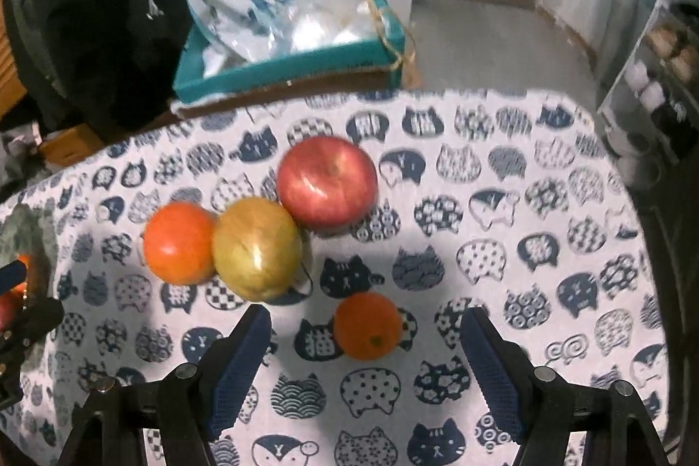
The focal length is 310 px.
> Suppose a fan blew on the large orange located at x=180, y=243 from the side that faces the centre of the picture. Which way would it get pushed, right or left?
left
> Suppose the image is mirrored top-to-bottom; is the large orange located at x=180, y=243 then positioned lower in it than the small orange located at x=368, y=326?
yes
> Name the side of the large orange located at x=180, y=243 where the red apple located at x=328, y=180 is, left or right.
right
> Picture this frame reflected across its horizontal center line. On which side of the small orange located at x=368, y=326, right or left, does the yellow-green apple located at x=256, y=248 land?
left
